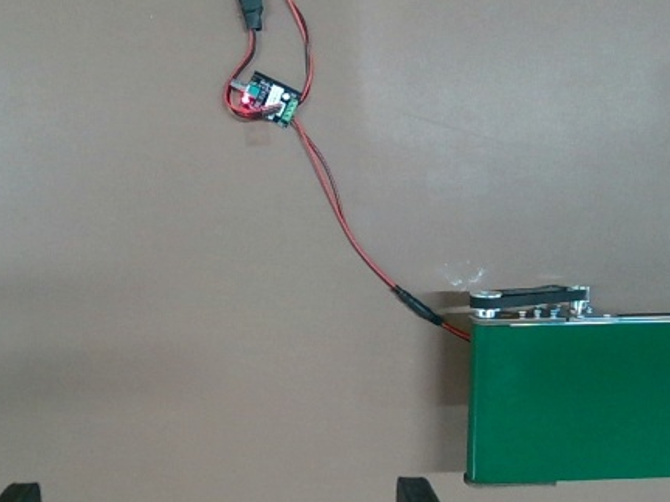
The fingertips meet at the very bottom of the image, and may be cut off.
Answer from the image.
The distance from the fingertips to the small circuit board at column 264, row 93 is 44.9 cm.
